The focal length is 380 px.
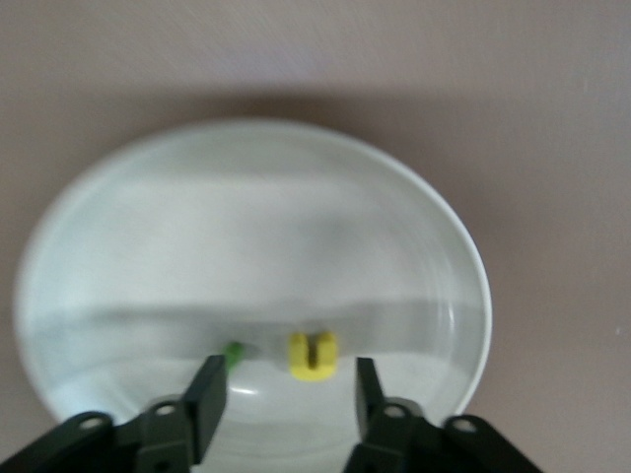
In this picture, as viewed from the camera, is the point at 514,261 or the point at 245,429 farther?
the point at 245,429

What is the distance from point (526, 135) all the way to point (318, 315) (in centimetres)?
12.4

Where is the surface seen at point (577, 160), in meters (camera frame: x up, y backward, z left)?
(0.035, -0.169, -0.116)

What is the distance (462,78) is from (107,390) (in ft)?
0.70

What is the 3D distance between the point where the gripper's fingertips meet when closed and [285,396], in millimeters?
46

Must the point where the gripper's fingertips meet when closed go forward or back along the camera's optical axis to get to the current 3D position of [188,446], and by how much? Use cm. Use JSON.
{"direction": "back", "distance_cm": 6.8}

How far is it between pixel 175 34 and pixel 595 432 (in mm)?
311

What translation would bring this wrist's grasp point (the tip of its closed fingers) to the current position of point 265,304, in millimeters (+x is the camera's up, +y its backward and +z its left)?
(28, -19, 14)

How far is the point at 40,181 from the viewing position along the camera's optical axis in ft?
0.53

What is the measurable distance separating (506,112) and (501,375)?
14.3cm

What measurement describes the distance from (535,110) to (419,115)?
50mm

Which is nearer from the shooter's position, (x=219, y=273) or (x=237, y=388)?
(x=219, y=273)

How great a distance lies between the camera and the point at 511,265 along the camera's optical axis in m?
0.19

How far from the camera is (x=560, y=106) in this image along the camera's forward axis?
160mm

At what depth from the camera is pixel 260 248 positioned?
17.1 cm

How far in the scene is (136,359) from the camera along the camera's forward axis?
186 mm

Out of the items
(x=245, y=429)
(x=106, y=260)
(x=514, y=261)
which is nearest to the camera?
(x=106, y=260)

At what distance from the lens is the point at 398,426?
108 millimetres

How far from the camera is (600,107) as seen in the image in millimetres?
161

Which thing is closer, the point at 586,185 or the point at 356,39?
the point at 356,39

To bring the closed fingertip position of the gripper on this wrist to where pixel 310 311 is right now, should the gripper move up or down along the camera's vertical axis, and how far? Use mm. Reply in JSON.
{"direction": "up", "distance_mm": 24}

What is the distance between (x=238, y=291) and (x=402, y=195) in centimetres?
8.7

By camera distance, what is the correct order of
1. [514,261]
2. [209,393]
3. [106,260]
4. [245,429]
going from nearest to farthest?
[209,393] < [106,260] < [514,261] < [245,429]

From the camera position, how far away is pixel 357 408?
14.4 centimetres

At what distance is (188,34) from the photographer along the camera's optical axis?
0.14 metres

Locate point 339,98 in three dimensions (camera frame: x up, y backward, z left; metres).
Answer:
(0.057, -0.154, -0.009)

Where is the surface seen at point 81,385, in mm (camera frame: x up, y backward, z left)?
(-69, -176, 110)
